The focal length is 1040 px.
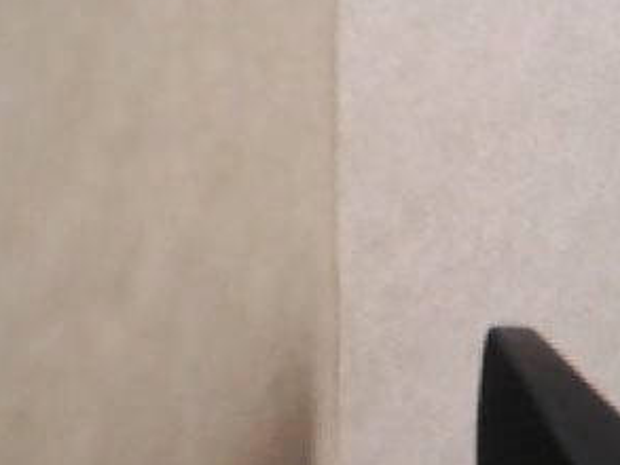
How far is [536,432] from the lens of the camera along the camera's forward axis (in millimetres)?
97

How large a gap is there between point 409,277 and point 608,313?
0.259 feet

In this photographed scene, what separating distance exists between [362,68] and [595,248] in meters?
0.09

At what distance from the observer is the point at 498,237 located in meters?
0.19

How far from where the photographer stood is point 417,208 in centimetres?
17.1

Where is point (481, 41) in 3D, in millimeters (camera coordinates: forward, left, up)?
(173, -29, 32)

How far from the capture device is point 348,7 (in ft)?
0.48

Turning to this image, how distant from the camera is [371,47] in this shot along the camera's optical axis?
0.15m

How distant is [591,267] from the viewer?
0.22 m

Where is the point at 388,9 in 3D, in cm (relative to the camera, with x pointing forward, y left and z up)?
(15.3, -1.2, 3.3)

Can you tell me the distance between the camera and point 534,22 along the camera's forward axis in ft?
0.60

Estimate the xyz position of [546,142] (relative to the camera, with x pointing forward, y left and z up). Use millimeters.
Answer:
(197, -45, 17)

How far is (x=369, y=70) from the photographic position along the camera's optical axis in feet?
0.50

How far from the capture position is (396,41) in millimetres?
156
